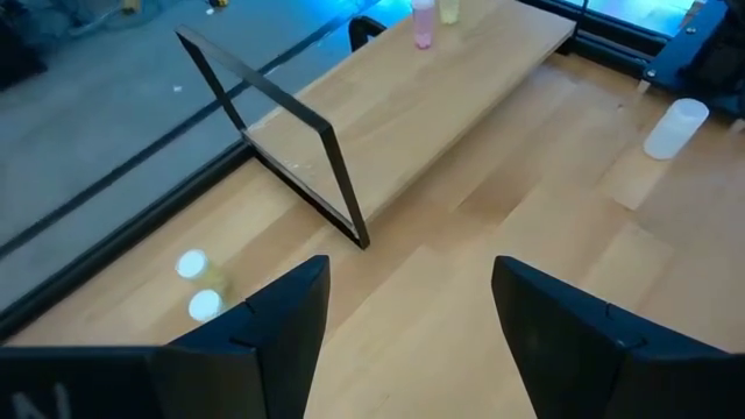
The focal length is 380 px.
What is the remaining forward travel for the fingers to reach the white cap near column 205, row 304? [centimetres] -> 17.3 centimetres ahead.
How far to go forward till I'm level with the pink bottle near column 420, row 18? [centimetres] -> 42.7 centimetres forward.
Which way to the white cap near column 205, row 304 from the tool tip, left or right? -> The white cap near column 205, row 304? left.
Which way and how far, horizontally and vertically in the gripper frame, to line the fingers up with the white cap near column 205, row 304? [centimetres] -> To line the gripper up with the white cap near column 205, row 304 in its own frame, it should move 15.5 centimetres left and 12.5 centimetres down.
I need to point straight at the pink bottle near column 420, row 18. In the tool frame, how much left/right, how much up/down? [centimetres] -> It's 4.4 centimetres right and 12.4 centimetres up in the gripper's frame.
